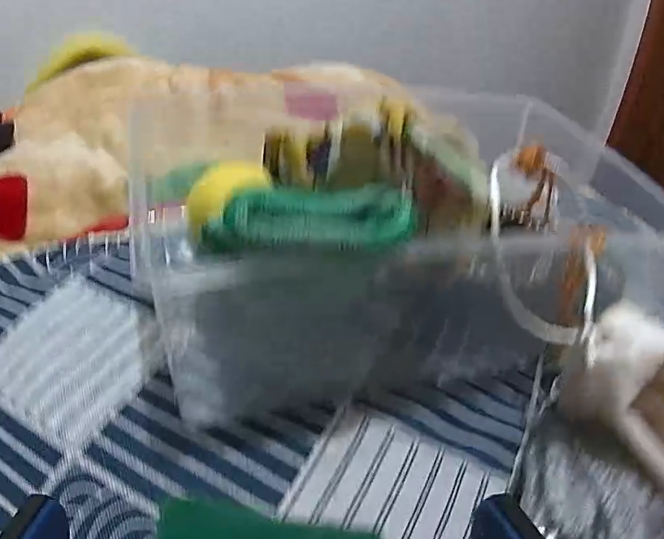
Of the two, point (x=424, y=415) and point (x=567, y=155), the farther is point (x=567, y=155).
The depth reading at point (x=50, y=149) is 21 inches.
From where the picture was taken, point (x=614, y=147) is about 81 inches away.
